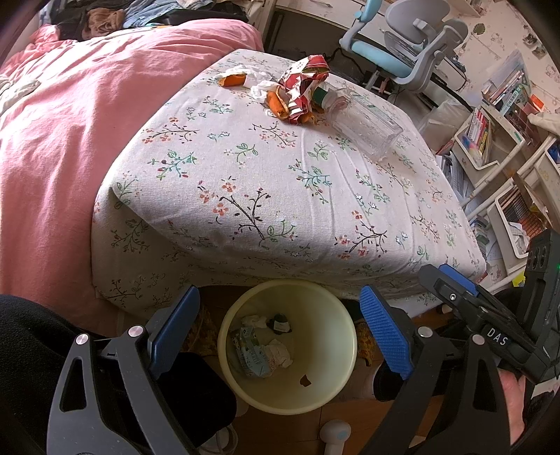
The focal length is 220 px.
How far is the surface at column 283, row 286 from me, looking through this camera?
0.329 m

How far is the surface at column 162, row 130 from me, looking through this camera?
0.184 m

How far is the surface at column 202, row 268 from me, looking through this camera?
0.316 m

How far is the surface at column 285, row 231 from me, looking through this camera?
0.171 m

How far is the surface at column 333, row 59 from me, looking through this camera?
1.191 m

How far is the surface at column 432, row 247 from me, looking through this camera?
0.208 m

